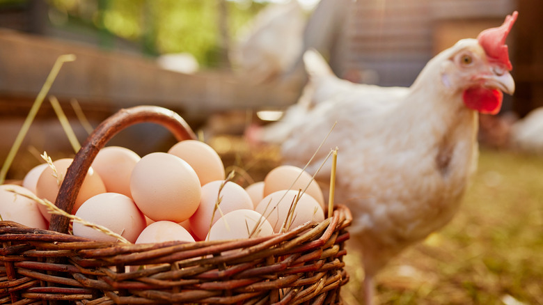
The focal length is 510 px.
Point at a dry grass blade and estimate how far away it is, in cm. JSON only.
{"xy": [68, 215], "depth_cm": 30.9}
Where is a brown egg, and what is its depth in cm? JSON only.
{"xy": [110, 217], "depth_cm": 34.4}
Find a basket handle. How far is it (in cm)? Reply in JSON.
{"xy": [100, 141], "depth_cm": 34.1}
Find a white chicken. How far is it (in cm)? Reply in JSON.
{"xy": [400, 141], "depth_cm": 48.0}
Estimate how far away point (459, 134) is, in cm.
47.1
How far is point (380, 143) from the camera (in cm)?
49.4
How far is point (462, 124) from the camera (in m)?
0.468
